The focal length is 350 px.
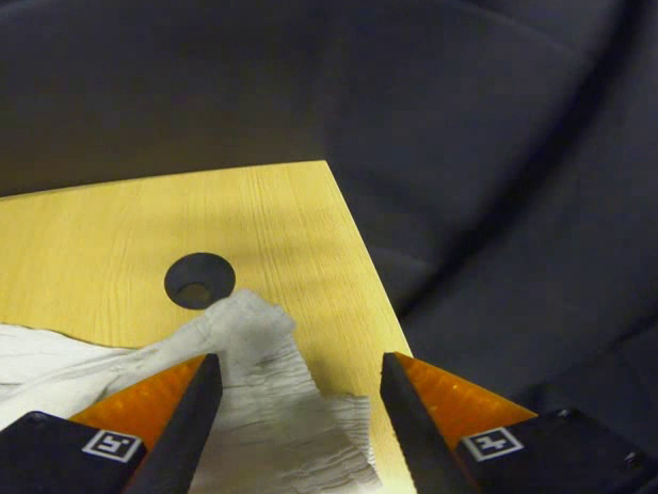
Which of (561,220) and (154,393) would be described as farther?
(561,220)

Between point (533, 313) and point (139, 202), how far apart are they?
1.570 feet

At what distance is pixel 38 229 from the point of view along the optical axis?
25.4cm

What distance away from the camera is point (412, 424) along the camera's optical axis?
3.98 inches

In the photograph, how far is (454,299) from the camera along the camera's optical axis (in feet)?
1.370

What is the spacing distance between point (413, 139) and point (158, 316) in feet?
0.982

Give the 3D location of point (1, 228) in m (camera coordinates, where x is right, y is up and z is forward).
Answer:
(-0.357, 0.009, 0.244)

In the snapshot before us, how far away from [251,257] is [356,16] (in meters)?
0.242

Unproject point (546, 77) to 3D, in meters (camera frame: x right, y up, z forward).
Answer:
(0.221, 0.177, 0.244)

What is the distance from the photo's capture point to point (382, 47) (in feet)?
0.795

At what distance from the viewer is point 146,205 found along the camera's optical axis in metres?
0.296

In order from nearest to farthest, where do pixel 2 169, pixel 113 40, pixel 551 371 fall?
pixel 113 40 → pixel 2 169 → pixel 551 371

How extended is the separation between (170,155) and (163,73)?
0.103 m

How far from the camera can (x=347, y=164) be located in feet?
1.176

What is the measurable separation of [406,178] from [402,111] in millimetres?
87

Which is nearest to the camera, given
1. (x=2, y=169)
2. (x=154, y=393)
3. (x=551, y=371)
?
(x=154, y=393)

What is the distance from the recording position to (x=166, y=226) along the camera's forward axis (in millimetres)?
284

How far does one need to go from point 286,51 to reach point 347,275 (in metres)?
0.212

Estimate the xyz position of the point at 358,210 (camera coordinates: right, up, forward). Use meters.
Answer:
(0.036, 0.049, 0.405)

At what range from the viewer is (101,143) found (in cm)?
25.5

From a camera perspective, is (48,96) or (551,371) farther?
(551,371)

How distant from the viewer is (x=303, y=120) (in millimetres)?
302

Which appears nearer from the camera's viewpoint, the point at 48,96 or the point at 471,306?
the point at 48,96
